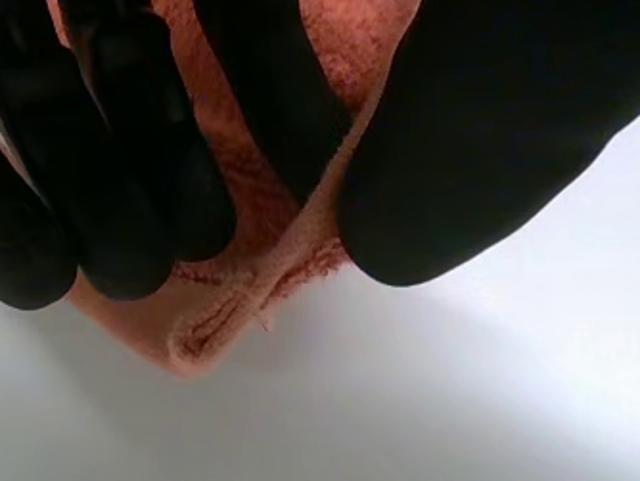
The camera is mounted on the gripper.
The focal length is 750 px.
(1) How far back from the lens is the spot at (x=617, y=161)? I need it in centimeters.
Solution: About 21.1 centimeters.
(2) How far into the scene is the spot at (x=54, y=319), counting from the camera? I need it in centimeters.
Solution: About 20.4 centimeters.
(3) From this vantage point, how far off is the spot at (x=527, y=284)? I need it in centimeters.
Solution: About 20.3 centimeters.
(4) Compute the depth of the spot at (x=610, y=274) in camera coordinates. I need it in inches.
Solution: About 8.0 inches.
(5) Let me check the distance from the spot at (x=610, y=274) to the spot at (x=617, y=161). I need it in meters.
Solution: About 0.030 meters.
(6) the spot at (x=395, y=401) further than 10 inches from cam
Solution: Nope.
